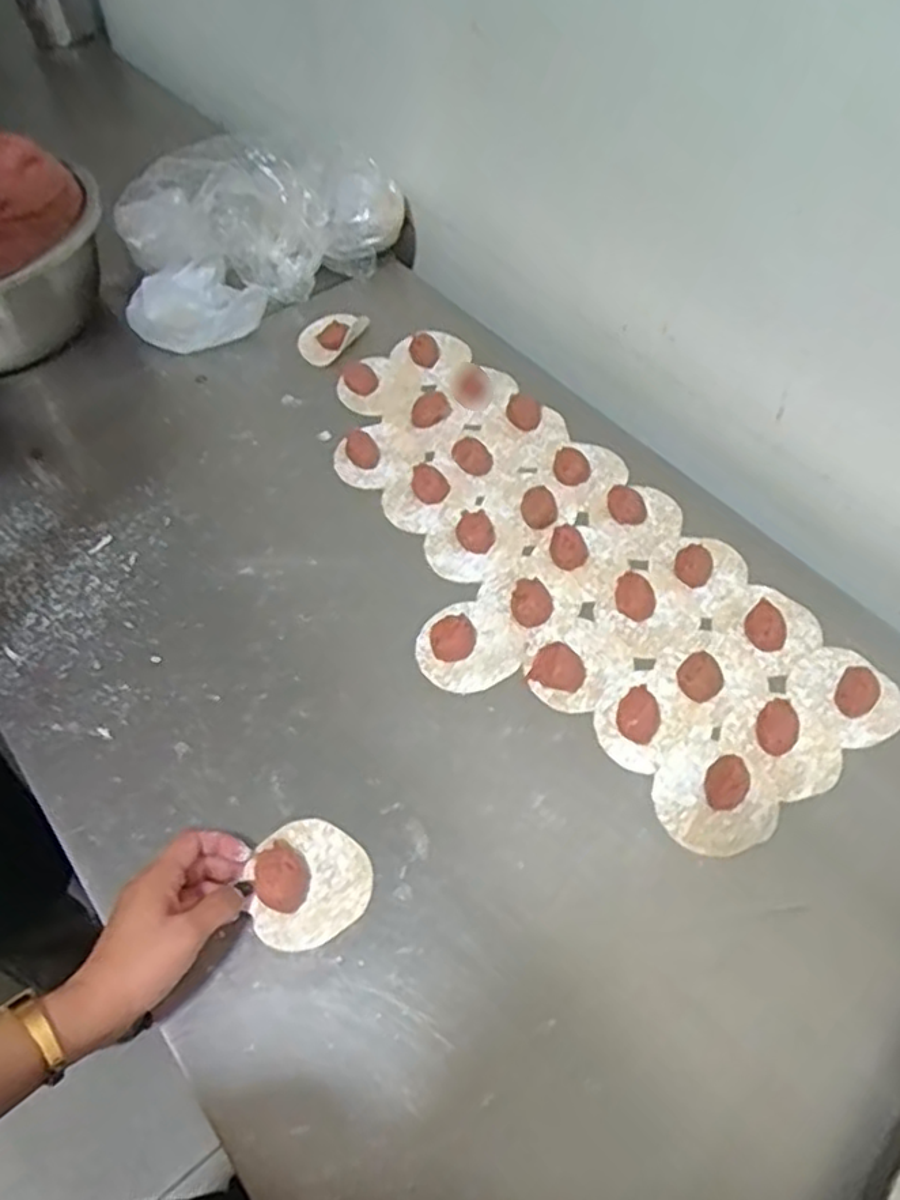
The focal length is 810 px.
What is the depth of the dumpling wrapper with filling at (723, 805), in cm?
57.5
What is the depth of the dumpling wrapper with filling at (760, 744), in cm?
60.0
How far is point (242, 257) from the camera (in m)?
0.824
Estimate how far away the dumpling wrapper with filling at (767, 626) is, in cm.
66.2
